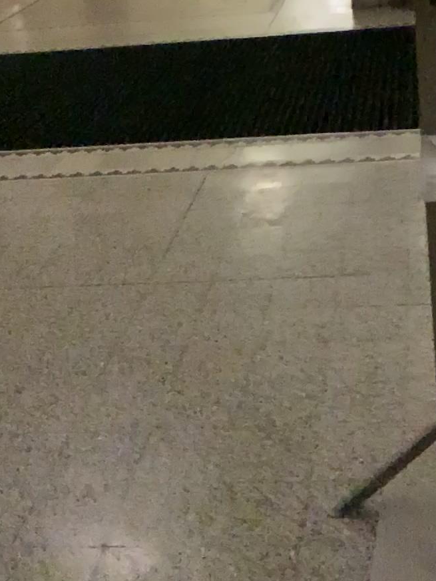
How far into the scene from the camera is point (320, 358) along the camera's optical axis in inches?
110

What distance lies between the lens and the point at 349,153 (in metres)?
4.18

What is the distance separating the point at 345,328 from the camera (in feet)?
9.58

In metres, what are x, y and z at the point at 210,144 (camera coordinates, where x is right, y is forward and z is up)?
(-0.03, 4.54, 0.63)

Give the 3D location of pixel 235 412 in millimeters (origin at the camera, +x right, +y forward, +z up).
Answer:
(43, 2615, -292)

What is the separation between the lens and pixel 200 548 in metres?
2.18

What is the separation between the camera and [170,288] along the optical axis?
3.28 metres

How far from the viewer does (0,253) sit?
3.68 metres

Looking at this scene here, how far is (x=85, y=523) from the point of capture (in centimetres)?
230

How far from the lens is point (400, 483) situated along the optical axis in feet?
7.44

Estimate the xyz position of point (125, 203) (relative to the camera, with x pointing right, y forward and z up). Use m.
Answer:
(-0.35, 3.98, 0.33)

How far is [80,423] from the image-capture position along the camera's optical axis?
8.70 feet
